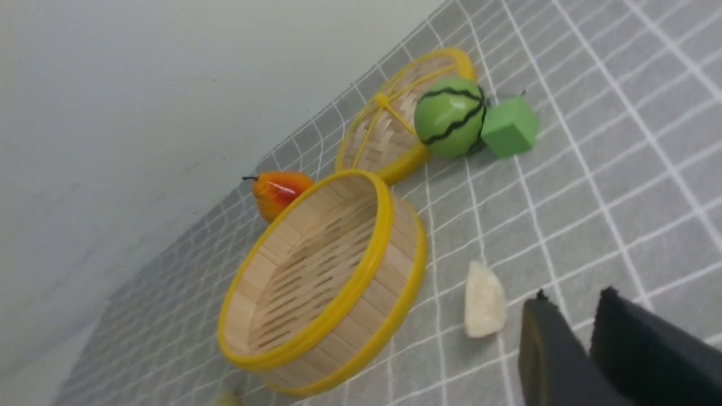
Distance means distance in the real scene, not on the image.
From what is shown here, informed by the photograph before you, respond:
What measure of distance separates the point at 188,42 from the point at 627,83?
620 millimetres

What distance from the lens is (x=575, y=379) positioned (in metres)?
0.08

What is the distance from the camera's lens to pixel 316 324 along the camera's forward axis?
1.346 feet

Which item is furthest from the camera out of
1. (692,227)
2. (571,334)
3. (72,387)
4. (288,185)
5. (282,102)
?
(72,387)

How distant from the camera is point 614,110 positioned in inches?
16.47

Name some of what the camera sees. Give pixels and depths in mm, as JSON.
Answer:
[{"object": "cream dumpling", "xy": [483, 301], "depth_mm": 371}]

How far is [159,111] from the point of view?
0.85m

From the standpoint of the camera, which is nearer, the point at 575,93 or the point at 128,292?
the point at 575,93

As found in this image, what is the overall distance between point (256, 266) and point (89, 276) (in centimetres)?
68.7

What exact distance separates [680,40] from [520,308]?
252 mm

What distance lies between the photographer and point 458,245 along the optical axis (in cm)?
45.4

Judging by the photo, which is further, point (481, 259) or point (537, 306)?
point (481, 259)

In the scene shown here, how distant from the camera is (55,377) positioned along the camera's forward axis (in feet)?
3.40

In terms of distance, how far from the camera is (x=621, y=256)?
0.34 meters

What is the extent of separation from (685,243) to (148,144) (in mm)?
826

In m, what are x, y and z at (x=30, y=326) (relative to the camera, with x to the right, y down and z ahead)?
(-0.783, 0.262, 1.176)

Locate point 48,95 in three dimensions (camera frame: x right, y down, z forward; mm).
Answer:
(-515, -187, 819)

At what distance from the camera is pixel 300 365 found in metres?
0.43
